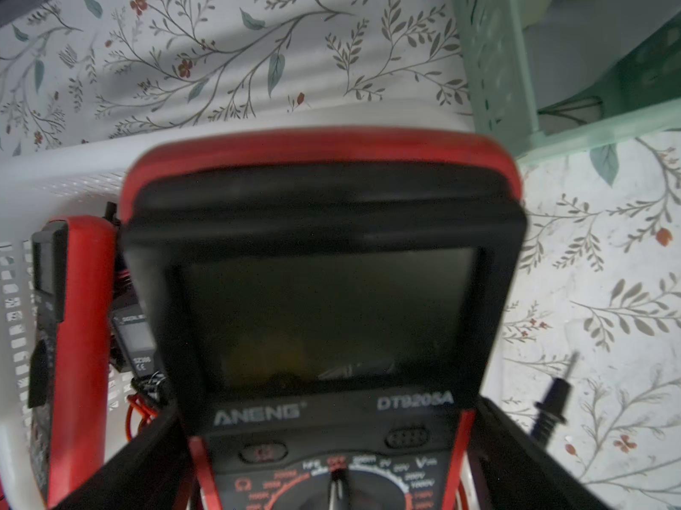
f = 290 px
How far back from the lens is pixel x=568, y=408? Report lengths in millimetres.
213 mm
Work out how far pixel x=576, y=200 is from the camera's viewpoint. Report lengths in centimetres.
19.6 cm
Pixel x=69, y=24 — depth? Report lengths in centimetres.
29.0 cm
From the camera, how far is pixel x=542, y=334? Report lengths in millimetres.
211 mm
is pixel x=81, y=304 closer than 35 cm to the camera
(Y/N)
Y
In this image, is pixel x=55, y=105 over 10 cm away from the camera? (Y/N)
Y
